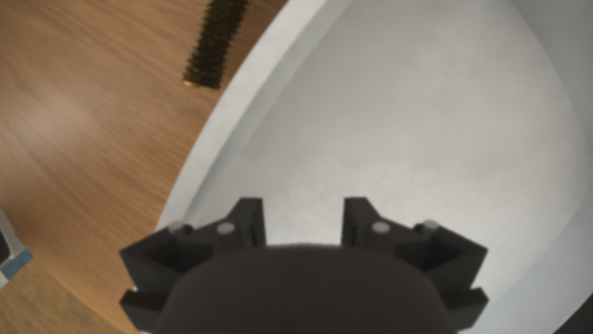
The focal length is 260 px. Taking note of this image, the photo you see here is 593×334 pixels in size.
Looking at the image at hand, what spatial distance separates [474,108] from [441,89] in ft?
0.080

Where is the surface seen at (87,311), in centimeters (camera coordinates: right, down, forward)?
(-109.4, 73.6, 86.6)

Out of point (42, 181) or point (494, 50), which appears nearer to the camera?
point (494, 50)

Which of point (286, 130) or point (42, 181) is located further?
point (42, 181)

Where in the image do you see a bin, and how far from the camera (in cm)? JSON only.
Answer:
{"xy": [442, 128], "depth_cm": 12.1}

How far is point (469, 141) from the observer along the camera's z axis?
0.401 feet

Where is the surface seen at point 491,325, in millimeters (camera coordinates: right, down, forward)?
(178, 146, 154)

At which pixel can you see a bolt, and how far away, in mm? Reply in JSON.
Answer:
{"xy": [224, 18], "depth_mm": 92}

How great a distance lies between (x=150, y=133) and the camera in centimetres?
13.7

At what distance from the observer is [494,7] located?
0.307 ft

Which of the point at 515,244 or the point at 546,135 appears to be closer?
the point at 546,135

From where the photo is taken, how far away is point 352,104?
0.399ft

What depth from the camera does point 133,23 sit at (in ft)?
0.375

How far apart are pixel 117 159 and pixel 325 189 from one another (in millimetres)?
138

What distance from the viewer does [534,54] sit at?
3.87 inches

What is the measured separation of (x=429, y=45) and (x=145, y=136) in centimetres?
16.7

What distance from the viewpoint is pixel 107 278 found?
19.2cm

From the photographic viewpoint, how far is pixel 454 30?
0.103 metres

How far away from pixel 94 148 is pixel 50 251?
7.66 inches
